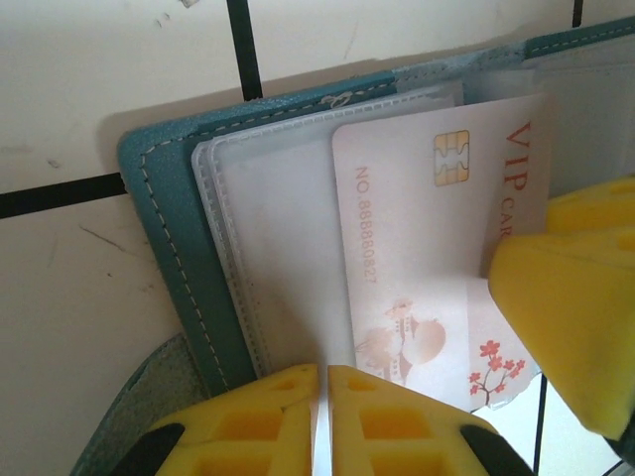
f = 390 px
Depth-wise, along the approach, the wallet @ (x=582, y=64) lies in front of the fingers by 4.2 cm.
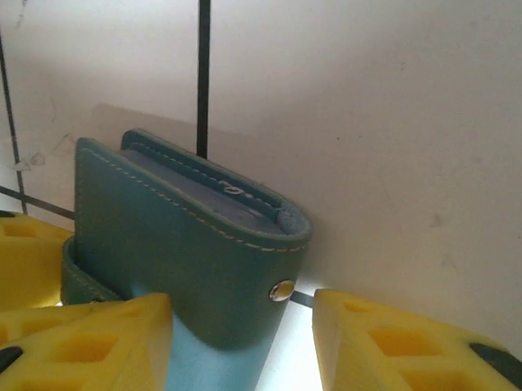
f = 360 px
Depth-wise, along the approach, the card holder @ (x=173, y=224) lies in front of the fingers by 0.9 cm.
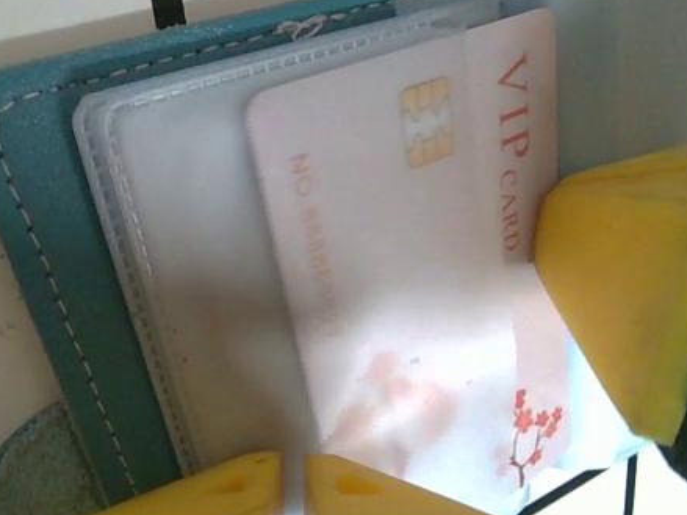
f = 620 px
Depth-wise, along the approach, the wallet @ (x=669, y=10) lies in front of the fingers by 4.1 cm.
